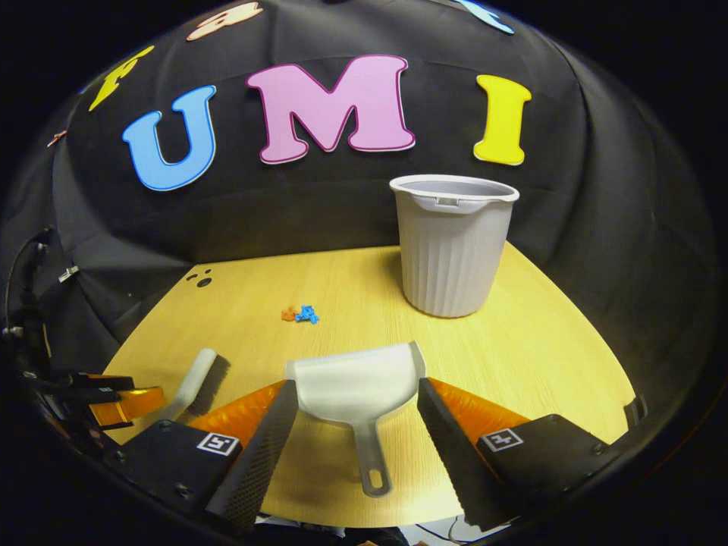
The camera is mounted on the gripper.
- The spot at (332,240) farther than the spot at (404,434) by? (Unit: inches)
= 15.0
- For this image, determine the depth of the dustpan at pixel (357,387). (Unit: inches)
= 12.4
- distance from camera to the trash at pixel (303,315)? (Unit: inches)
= 17.3
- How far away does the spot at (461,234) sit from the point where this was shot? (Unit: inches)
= 12.5
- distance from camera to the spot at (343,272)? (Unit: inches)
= 23.2
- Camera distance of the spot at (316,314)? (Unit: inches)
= 18.2
